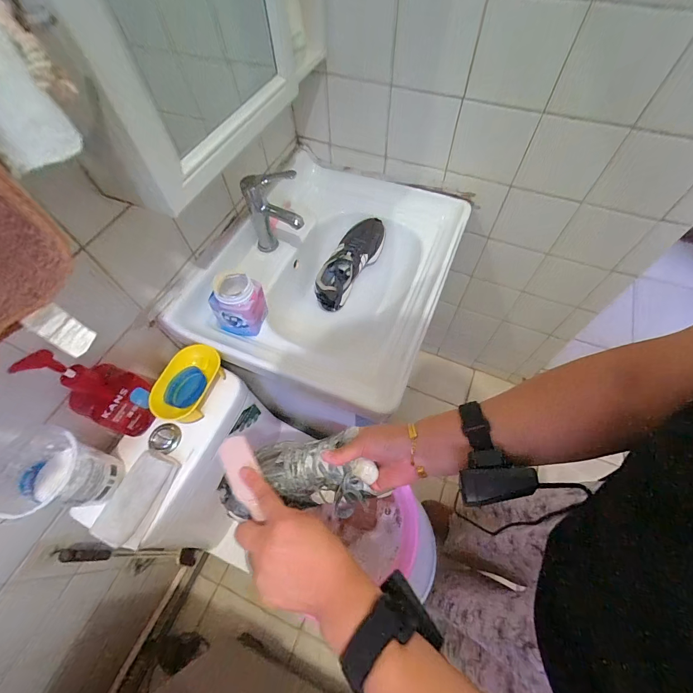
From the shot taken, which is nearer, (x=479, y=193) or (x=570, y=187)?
(x=570, y=187)

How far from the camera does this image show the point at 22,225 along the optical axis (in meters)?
0.26

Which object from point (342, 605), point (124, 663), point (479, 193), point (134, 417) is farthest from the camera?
point (124, 663)

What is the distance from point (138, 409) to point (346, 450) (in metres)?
0.42

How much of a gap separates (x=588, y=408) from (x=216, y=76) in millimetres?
1137

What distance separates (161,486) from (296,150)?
0.90m

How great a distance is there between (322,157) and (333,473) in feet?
2.98

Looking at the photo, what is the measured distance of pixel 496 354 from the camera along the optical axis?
135.1 centimetres

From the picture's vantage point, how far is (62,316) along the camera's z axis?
0.32 m

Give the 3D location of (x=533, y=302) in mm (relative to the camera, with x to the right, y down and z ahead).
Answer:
(590, -140, 1048)

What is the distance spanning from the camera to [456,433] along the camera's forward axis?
0.36m

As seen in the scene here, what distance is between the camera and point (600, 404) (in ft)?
1.00

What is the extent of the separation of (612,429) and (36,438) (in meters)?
0.73

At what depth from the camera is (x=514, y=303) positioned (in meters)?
1.08

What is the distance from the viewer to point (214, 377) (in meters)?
0.65

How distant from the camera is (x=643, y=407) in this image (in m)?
0.29

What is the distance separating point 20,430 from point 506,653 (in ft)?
2.43

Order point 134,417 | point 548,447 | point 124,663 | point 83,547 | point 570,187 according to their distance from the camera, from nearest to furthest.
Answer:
point 548,447
point 134,417
point 83,547
point 570,187
point 124,663

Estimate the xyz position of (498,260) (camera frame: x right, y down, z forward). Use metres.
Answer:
(0.443, -0.250, 0.966)

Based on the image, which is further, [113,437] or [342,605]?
[113,437]

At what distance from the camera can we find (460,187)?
0.83 meters

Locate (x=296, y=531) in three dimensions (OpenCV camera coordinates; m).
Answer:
(-0.049, 0.181, 0.324)

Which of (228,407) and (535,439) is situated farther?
(228,407)
